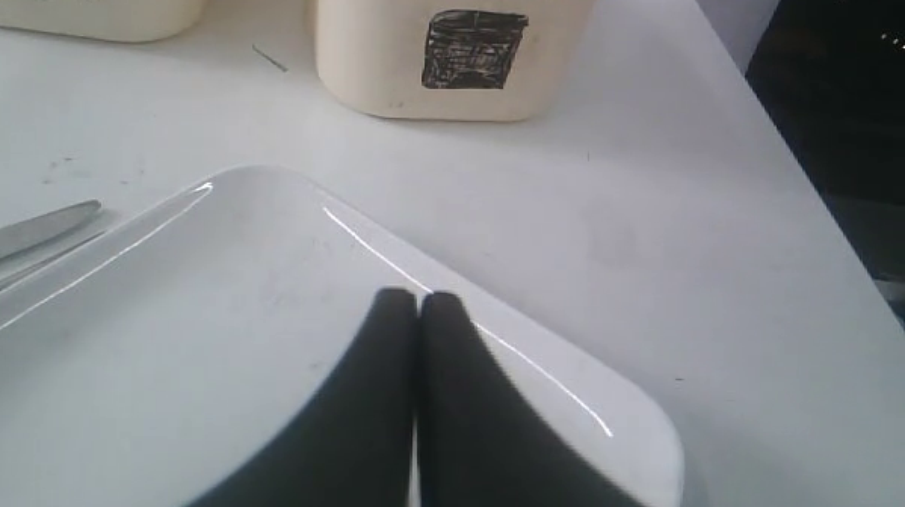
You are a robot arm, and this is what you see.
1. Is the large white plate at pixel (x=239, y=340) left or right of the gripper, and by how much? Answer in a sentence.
The lateral offset of the large white plate at pixel (x=239, y=340) from the gripper fingertips is 6.8 centimeters to the left.
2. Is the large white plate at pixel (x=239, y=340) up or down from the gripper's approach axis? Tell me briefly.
The gripper should go down.
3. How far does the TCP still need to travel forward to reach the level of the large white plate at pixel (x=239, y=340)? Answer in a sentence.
The fingertips would draw even with the large white plate at pixel (x=239, y=340) after a forward move of 14.5 centimeters.
